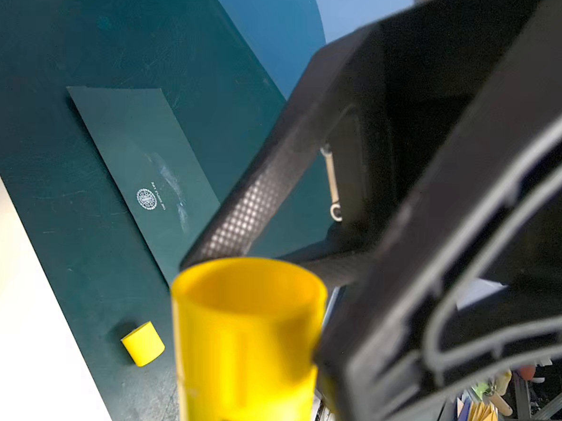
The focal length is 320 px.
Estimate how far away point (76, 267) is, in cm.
24.8
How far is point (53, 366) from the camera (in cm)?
22.1
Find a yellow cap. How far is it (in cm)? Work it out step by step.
Position in the image: (145, 346)
Edges: (135, 330), (153, 359)
Size in pixels = sqrt((153 - 135)^2 + (359 - 330)^2) = 34 px
Physical size ≈ 2.6 cm
Depth = focal length * physical size / size in pixels = 320 * 2.6 / 34 = 24.5 cm
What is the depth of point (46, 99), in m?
0.269
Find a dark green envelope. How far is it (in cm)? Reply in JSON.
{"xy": [129, 118], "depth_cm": 31.4}
